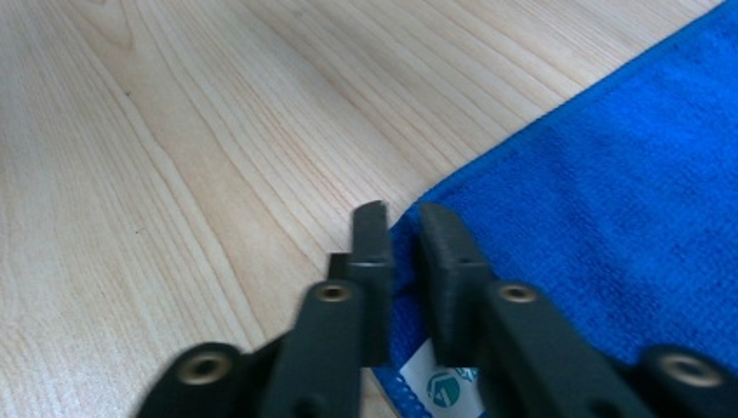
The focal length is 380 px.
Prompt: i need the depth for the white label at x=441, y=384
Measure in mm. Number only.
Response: 82

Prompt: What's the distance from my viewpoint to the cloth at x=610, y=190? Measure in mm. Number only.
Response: 122

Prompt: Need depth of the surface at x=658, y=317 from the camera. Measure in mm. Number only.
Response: 102

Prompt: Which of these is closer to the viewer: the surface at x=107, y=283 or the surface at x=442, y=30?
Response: surface at x=107, y=283

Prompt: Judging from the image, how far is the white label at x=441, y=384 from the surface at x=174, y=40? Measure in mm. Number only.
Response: 174

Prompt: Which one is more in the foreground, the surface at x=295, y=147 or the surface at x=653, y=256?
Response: surface at x=653, y=256

